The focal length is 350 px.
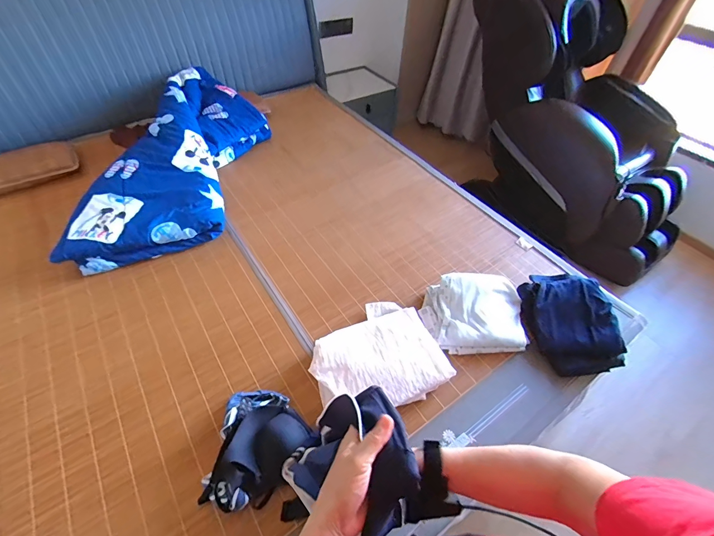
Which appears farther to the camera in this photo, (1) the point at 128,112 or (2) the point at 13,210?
(1) the point at 128,112

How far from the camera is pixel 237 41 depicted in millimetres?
1892

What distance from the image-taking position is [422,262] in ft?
3.959

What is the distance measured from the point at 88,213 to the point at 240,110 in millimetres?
823

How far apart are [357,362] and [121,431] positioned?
1.888ft

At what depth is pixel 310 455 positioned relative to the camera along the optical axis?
488 mm

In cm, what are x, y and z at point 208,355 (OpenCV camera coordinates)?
(-40.5, 23.8, 94.6)

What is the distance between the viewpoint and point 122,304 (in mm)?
1042

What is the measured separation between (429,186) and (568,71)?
1472 millimetres

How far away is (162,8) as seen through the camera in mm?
1645

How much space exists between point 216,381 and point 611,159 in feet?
5.903

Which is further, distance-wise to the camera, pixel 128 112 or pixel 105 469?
pixel 128 112

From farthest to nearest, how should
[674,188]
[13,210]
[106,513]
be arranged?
[674,188] > [13,210] > [106,513]

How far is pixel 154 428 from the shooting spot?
32.36 inches

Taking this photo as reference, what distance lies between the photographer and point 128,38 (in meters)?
1.614

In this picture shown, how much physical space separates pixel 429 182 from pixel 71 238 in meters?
1.278

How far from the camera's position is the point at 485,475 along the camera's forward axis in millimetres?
412

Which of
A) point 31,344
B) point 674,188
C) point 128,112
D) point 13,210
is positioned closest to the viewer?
point 31,344

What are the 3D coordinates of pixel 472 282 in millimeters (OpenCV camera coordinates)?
(349, 45, 1051)

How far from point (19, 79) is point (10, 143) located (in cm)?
28.1

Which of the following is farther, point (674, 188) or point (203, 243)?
point (674, 188)

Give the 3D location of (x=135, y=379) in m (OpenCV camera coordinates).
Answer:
(-0.569, 0.286, 0.893)

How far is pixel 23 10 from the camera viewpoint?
1423 millimetres
